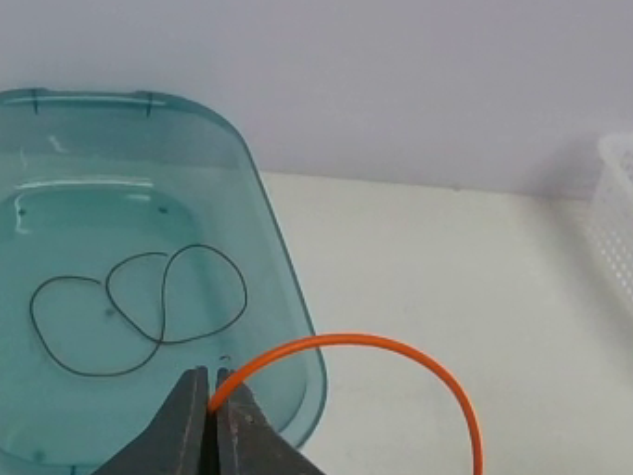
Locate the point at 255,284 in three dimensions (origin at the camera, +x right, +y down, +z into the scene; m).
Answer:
(-0.049, 0.038, 0.576)

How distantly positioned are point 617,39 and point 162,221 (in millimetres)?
441

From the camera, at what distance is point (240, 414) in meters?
0.113

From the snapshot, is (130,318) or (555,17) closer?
(130,318)

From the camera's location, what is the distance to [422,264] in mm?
719

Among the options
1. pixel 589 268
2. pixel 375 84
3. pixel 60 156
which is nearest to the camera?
pixel 60 156

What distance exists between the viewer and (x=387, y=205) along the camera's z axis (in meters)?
0.768

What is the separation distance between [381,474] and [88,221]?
328mm

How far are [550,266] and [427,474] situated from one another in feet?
0.998

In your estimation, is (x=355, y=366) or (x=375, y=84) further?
(x=375, y=84)

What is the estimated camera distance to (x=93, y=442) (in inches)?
19.21

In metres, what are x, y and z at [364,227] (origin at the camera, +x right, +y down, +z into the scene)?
(0.045, -0.009, 0.733)

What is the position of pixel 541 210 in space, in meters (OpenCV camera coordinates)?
(0.241, -0.027, 0.834)

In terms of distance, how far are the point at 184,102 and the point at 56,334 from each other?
9.46 inches

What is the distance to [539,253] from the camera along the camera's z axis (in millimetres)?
784

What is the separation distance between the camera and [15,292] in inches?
21.86

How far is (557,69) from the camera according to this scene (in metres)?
0.721

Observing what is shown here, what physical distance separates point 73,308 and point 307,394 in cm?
21.3

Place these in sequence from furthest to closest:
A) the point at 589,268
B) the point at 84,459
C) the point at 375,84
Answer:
the point at 589,268 → the point at 375,84 → the point at 84,459

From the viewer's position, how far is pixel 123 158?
2.164 feet

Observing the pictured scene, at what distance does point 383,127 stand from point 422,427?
11.72 inches

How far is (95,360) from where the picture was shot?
0.534 m

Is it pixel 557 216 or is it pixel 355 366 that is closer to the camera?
pixel 355 366
